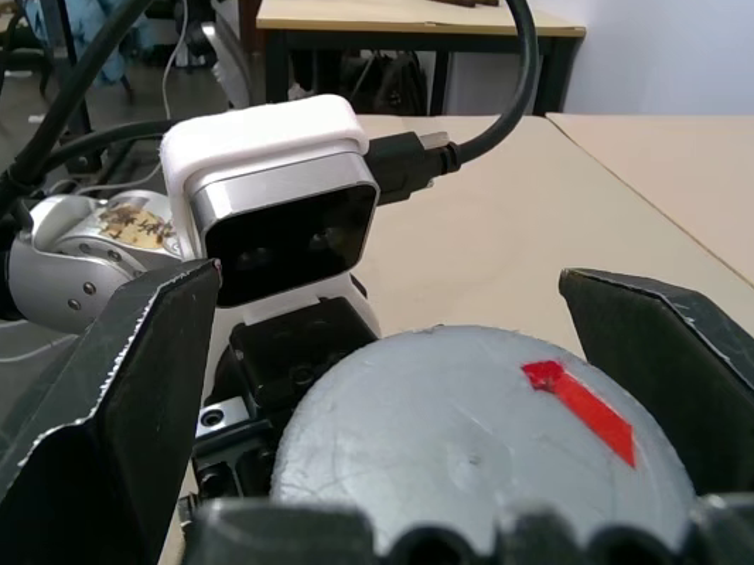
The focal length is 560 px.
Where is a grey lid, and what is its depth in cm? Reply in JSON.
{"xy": [470, 451], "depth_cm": 6.2}
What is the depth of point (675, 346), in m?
0.072
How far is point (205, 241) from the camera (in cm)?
11.6
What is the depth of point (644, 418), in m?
0.066
